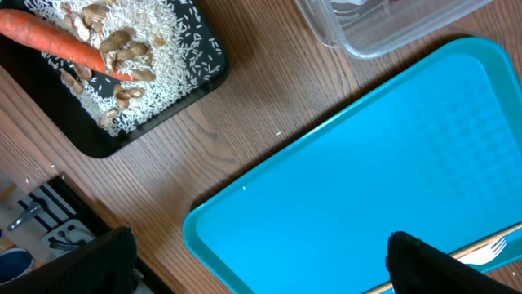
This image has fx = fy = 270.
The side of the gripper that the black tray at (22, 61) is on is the left.
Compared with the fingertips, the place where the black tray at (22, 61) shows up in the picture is higher.
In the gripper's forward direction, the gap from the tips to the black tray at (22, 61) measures 213mm.
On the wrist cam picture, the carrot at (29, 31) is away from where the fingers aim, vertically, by 62mm up.
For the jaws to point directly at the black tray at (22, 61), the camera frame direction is up.
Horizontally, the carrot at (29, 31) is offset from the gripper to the left.
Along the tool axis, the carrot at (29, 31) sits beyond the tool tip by 197mm.
